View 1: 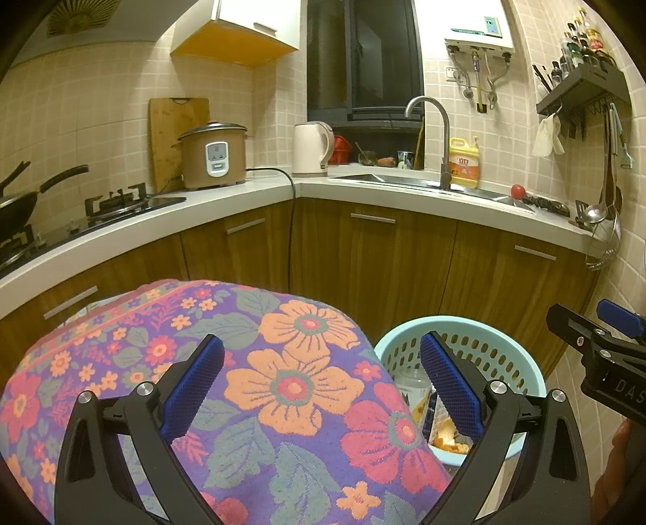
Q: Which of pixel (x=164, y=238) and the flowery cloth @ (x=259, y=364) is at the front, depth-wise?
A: The flowery cloth @ (x=259, y=364).
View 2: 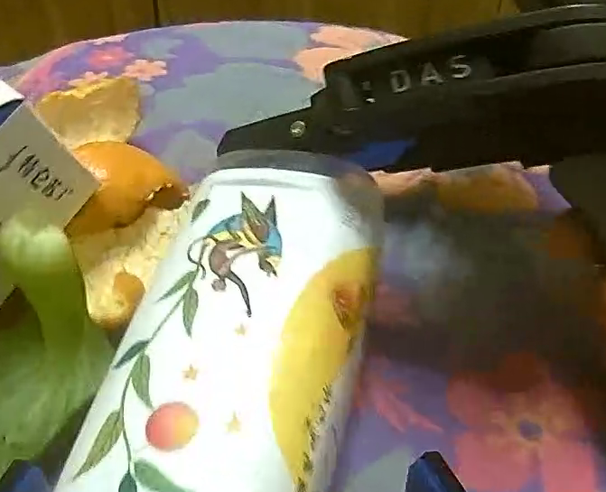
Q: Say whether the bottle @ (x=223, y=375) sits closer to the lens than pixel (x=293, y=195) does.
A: Yep.
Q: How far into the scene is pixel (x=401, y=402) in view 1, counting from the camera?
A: 19.1 centimetres.
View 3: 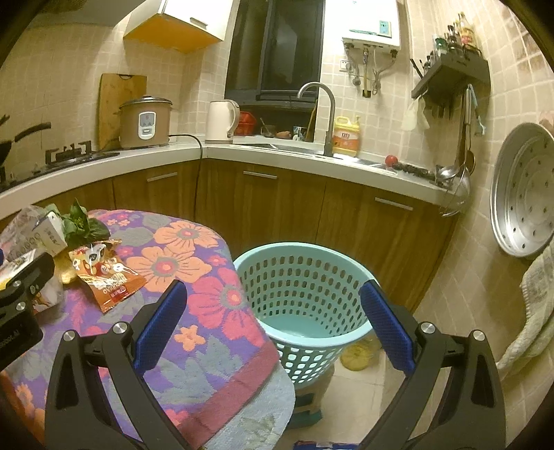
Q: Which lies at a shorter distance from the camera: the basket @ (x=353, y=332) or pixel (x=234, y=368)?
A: Pixel (x=234, y=368).
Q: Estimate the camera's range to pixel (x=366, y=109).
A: 101.6 centimetres.
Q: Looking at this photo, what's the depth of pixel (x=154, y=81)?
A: 92.5 centimetres.
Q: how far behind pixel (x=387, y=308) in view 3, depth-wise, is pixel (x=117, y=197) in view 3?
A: 43.4 centimetres.
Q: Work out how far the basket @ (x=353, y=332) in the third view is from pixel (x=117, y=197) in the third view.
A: 68.6 centimetres.
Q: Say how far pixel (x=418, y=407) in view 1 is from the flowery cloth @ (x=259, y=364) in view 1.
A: 25.7 centimetres.
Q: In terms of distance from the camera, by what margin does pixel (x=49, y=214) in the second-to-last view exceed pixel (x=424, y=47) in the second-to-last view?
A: 5.0 centimetres.
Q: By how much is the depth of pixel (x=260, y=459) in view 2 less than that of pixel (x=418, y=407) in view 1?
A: 20.6 centimetres.
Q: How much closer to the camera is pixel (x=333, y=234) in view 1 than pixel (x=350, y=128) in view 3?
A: 20.4 centimetres.
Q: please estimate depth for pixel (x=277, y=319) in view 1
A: 29.7 centimetres.
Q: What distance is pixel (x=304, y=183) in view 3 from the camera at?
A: 73.8 centimetres.
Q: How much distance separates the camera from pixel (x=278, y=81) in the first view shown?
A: 102.9 centimetres.
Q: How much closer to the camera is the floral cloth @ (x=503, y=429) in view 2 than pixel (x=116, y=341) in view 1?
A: 6.2 centimetres.
